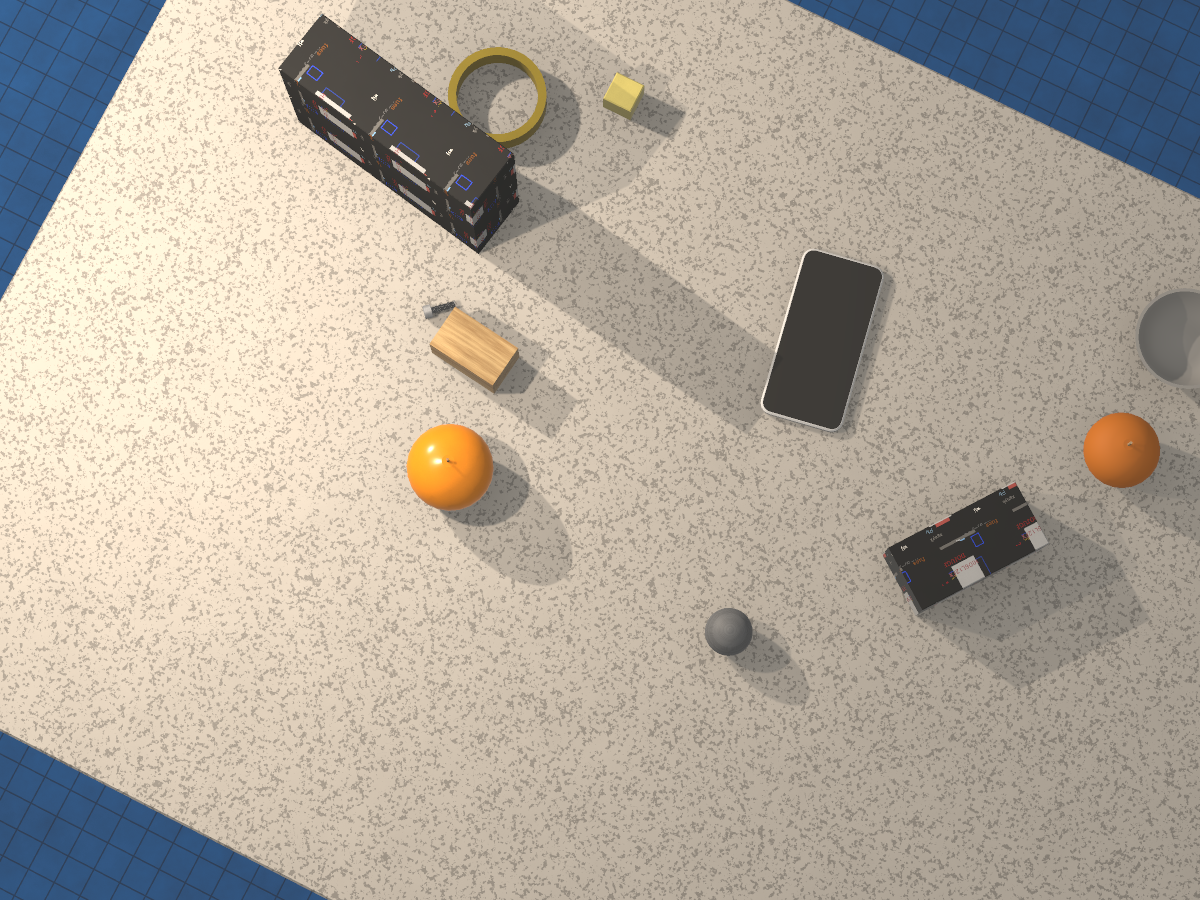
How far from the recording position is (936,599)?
2.307m

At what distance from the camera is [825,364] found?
2.385m

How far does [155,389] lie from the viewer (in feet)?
7.833

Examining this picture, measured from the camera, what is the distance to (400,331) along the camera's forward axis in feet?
7.864

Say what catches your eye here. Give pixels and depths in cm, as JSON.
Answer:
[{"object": "cube", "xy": [623, 96], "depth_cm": 240.5}, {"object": "box", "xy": [401, 133], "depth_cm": 225.7}]

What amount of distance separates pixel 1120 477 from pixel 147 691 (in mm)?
893

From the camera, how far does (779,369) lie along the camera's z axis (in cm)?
238.4

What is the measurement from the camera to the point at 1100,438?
7.638ft

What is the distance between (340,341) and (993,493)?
2.002 ft

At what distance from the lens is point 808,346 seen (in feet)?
7.834

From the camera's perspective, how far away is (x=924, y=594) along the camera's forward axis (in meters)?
2.308

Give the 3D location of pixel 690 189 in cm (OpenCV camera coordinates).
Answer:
(8.4, -24.2, 242.0)

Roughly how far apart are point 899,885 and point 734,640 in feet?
0.864

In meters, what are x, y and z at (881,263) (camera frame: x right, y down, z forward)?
(0.260, -0.173, 2.409)

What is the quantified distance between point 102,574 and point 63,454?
0.383 ft
